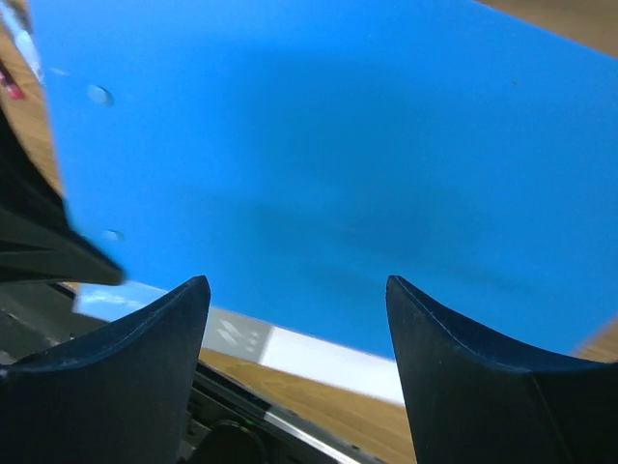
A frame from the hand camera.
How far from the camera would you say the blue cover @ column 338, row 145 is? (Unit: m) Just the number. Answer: 0.144
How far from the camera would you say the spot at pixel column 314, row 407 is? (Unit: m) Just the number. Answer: 0.346
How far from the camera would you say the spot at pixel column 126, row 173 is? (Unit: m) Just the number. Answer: 0.174
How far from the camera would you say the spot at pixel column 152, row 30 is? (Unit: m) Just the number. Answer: 0.127
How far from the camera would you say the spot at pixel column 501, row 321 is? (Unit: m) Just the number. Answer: 0.196
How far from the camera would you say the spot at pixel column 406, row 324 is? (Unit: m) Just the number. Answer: 0.119
